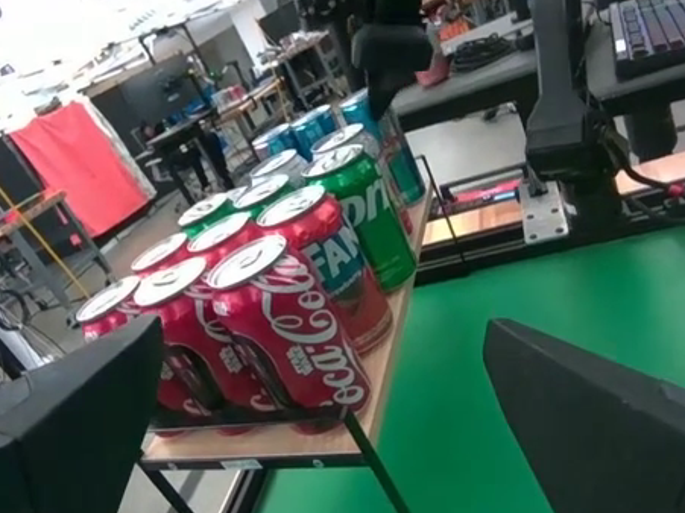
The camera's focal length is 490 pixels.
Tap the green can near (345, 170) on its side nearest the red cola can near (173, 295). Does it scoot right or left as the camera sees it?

right

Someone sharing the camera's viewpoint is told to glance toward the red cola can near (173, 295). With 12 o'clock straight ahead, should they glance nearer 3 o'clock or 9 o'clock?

9 o'clock

